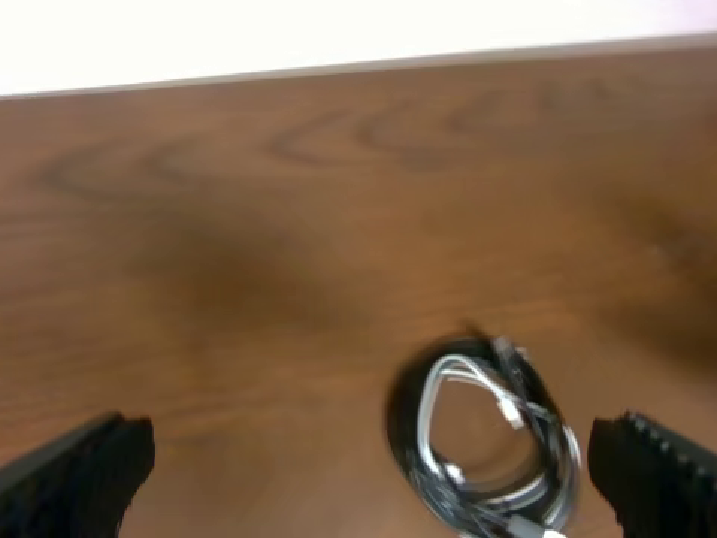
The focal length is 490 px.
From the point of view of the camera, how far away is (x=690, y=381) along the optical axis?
1.445 feet

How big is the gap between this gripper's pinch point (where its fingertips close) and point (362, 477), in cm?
28.5

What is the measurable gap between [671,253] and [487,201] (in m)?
0.213

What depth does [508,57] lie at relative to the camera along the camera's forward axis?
2.031ft

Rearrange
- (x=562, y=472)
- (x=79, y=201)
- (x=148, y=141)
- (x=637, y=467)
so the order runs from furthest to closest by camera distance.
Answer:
(x=148, y=141), (x=79, y=201), (x=562, y=472), (x=637, y=467)

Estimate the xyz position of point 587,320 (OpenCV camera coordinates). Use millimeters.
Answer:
(218, 49, 453)

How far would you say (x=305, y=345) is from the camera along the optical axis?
39.5cm

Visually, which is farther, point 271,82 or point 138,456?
point 271,82

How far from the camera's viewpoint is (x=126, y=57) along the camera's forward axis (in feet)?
1.520

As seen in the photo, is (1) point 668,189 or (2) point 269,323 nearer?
(2) point 269,323

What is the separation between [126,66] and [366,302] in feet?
1.066

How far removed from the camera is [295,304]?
411 mm

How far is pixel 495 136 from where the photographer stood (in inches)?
21.70

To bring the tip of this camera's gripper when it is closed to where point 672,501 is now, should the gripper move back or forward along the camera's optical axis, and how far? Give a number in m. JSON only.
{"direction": "back", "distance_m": 0.023}

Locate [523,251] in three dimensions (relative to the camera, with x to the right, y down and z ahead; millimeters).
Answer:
(165, -17, 479)

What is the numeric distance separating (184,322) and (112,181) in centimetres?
15.3

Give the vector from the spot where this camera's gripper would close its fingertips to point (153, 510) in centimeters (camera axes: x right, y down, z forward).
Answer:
(-13.8, 12.6, 22.9)

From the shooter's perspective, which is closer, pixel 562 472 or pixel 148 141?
pixel 562 472

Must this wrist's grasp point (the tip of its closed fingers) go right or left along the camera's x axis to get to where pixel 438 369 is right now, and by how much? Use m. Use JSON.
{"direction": "right", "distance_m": 0.064}

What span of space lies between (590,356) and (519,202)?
0.172 meters

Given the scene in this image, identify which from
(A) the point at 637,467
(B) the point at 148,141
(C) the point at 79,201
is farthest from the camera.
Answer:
(B) the point at 148,141

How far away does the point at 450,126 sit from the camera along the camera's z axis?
54.5cm

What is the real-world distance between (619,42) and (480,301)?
1.577 ft

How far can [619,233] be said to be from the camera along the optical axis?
0.513 meters

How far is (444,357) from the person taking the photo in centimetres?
40.7

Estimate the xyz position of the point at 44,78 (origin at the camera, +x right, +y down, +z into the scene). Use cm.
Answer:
(-29.2, -17.7, 45.7)

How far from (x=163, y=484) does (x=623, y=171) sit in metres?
0.567
